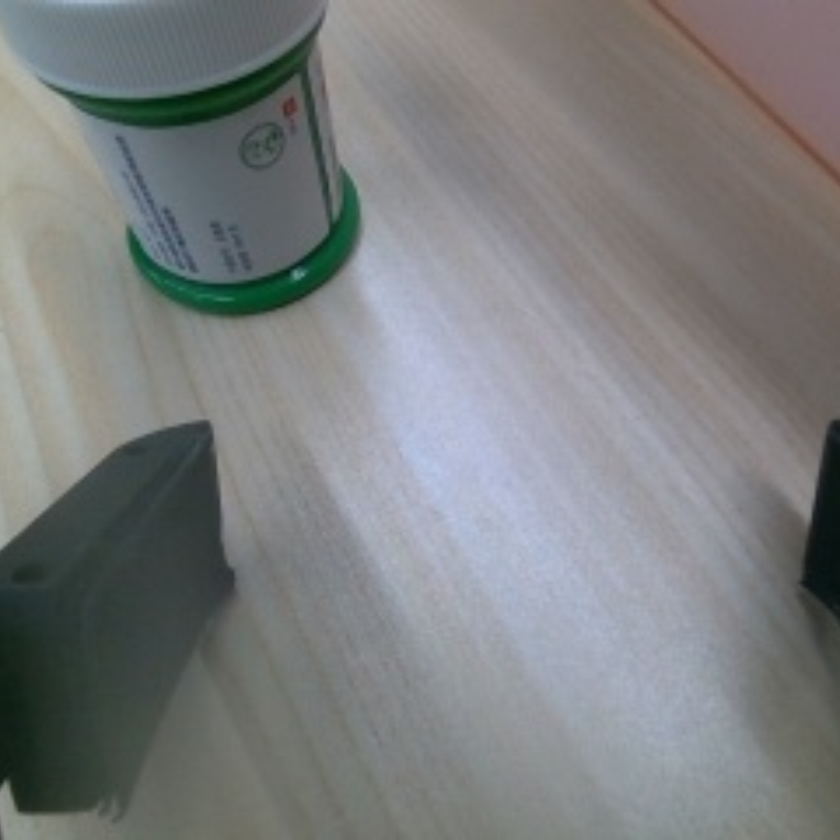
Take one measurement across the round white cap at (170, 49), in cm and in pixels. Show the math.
True size ≈ 3.0 cm
Endpoints: (15, 49), (285, 49)
Apparent size = 285 - 15 = 270 px
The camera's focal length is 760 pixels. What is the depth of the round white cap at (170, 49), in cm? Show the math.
Depth = focal length · true size / apparent size = 760 · 3.0 / 270 = 8.4 cm
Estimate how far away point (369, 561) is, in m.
0.103
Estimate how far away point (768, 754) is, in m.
0.091
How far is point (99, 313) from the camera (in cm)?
12.3
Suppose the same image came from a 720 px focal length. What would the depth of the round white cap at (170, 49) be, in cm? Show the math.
Depth = focal length · true size / apparent size = 720 · 3.0 / 270 = 8.0 cm
